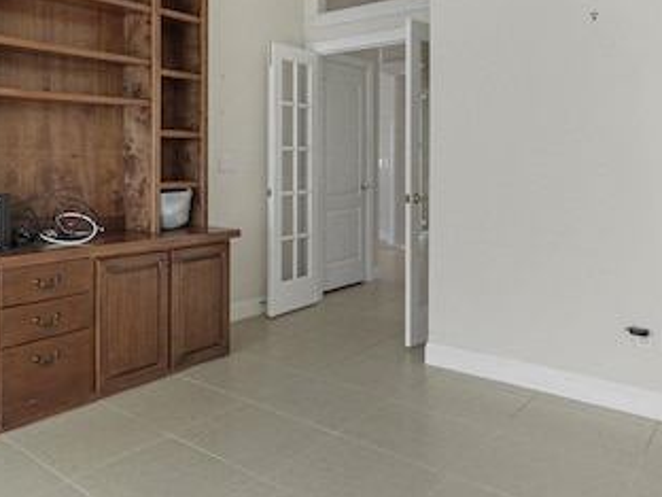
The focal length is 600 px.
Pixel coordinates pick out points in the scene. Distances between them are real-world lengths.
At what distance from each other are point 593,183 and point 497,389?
130 centimetres

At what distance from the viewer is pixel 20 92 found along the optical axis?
9.20 ft

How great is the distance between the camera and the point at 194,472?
8.61ft

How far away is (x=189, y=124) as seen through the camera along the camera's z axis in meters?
3.93

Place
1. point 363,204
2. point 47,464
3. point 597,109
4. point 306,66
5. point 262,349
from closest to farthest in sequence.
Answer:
point 47,464 → point 597,109 → point 262,349 → point 306,66 → point 363,204

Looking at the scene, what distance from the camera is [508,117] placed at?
377cm

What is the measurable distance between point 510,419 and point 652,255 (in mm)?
1128

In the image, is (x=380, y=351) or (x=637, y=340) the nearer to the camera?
(x=637, y=340)

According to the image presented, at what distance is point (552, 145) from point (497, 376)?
1421mm

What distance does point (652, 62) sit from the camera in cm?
335

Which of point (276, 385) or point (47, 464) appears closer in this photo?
point (47, 464)

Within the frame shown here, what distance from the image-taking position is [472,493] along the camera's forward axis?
8.84 feet

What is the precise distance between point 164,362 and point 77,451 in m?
0.92

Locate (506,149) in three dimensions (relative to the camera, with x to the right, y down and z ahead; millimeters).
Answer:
(1015, -621, 3807)

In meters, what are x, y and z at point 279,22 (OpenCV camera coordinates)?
(-0.45, -1.93, 4.90)

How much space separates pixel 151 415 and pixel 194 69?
7.13 ft

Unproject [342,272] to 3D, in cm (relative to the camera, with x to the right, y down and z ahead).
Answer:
(6, 21, 629)

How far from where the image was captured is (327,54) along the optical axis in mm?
5300

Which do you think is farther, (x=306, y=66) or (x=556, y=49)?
(x=306, y=66)

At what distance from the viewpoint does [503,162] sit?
383cm

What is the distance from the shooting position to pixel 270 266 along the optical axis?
4.93 m

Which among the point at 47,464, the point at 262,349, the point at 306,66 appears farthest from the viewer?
the point at 306,66

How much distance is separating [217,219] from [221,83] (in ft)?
3.47
